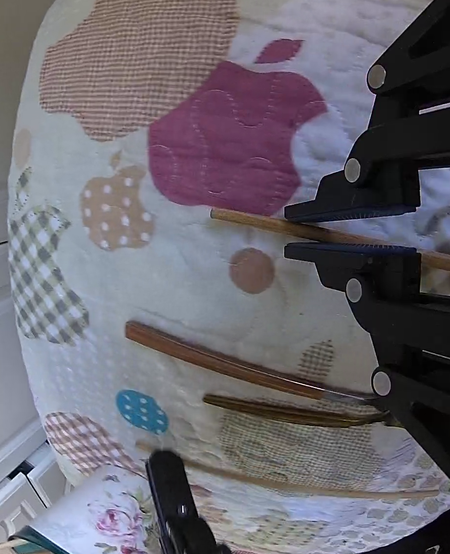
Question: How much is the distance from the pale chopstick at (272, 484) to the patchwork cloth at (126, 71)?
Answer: Approx. 286 millimeters

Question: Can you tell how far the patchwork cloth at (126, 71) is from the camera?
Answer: Approx. 126 millimeters

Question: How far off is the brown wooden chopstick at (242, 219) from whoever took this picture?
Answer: Approx. 131 millimeters

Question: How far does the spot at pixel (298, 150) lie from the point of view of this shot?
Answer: Approx. 119 millimeters

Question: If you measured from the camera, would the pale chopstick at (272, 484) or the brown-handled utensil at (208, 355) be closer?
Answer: The brown-handled utensil

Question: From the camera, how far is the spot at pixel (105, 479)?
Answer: Approx. 220 millimeters

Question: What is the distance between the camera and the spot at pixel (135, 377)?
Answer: Approx. 185 millimeters

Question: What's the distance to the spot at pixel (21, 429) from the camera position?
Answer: Approx. 421 millimeters

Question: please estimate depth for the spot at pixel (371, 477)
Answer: Approx. 163 millimeters

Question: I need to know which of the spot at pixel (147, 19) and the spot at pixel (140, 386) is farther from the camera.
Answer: The spot at pixel (140, 386)

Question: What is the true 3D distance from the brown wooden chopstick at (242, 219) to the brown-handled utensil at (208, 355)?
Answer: Approx. 75 millimeters

